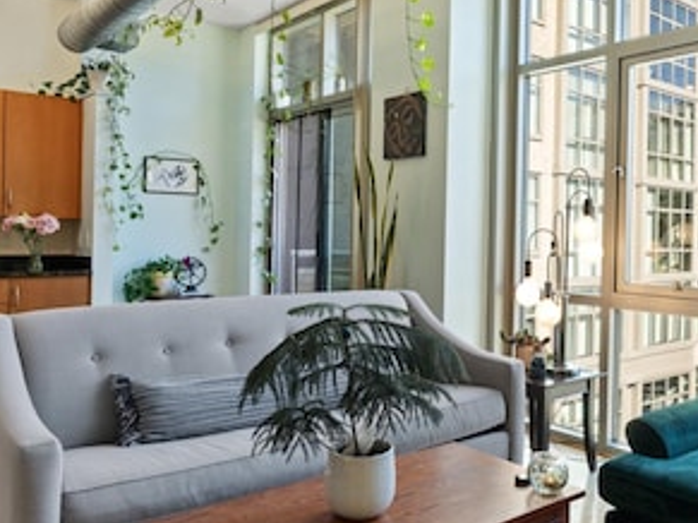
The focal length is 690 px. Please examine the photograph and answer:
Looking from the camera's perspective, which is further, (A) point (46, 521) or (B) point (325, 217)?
(B) point (325, 217)

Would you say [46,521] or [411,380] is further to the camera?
[46,521]

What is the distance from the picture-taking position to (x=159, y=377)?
2896 millimetres

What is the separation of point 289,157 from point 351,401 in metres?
4.77

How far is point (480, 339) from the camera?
4.48 metres

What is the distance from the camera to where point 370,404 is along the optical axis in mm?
1799

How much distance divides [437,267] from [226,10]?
10.7ft

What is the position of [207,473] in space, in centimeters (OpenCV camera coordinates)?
(-44, 69, 239)

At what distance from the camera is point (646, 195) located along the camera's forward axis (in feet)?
11.8

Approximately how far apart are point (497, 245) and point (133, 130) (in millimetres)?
3388

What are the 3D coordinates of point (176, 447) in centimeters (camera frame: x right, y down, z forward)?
(-58, 65, 257)

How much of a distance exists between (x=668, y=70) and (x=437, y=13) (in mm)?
1514

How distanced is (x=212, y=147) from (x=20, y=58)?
1614mm

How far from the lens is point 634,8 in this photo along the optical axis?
3.64 metres

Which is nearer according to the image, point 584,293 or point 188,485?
point 188,485

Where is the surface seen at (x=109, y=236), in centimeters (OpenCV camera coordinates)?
(-187, -22, 592)

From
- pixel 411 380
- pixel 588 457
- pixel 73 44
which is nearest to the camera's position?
pixel 411 380

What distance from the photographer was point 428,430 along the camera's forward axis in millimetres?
2932

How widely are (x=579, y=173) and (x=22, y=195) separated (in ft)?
13.7

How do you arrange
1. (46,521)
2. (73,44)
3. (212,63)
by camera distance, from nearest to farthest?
(46,521) < (73,44) < (212,63)

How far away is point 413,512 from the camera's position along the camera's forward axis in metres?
1.94

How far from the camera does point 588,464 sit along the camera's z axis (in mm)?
3590

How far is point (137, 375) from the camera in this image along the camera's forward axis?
2872mm
